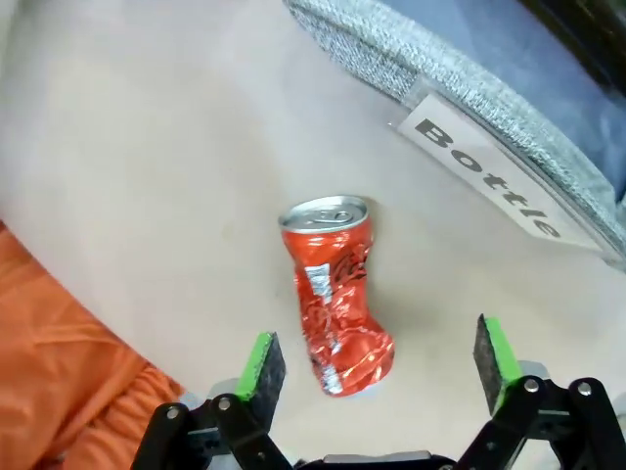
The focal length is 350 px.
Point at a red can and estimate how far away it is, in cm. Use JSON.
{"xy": [327, 230], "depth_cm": 18.3}
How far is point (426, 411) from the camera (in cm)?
27.4
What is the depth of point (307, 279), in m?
0.201
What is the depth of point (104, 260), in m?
0.298
